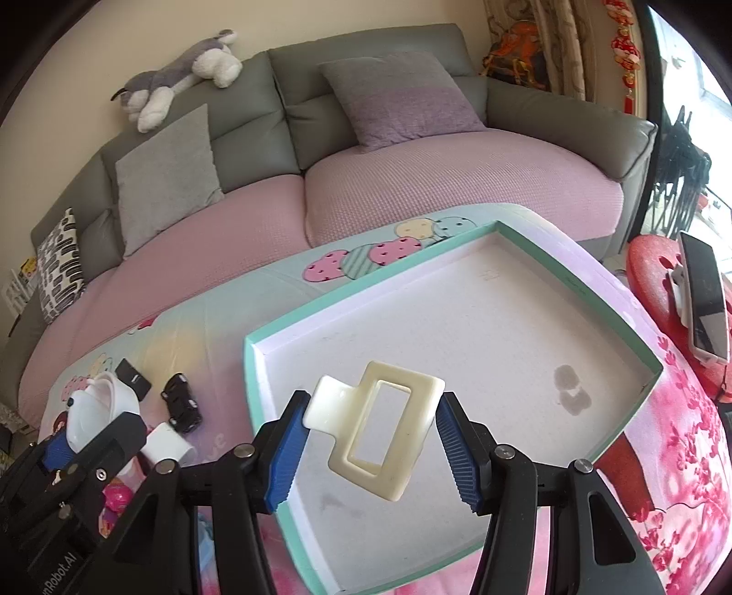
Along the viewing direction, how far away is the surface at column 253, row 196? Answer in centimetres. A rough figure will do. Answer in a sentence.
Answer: The camera sees the surface at column 253, row 196 at a depth of 64 cm.
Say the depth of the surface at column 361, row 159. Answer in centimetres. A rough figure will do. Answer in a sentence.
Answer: The depth of the surface at column 361, row 159 is 61 cm.
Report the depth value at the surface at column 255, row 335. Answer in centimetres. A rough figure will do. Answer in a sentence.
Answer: The z-distance from the camera to the surface at column 255, row 335 is 25 cm.
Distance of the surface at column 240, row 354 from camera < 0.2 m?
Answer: No.
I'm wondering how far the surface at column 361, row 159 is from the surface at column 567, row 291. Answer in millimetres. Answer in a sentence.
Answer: From the surface at column 567, row 291 to the surface at column 361, row 159 it is 583 mm.
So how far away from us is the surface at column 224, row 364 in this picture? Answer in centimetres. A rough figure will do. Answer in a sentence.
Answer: The camera sees the surface at column 224, row 364 at a depth of 27 cm.
